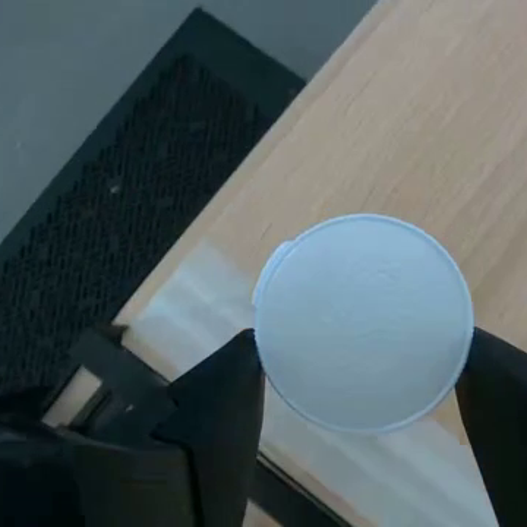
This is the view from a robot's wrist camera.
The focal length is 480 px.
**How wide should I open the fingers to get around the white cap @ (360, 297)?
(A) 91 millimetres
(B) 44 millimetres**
(B)

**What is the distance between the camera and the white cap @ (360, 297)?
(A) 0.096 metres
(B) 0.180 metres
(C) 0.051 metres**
(A)

